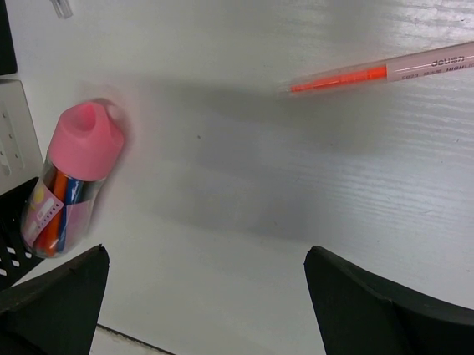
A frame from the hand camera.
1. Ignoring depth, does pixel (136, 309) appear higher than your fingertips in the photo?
No
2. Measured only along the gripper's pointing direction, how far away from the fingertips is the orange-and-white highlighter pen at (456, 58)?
Approx. 5.9 centimetres
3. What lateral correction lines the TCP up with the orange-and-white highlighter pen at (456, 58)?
Right: 11.0 centimetres
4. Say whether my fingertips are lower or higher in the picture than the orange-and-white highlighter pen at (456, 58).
Lower
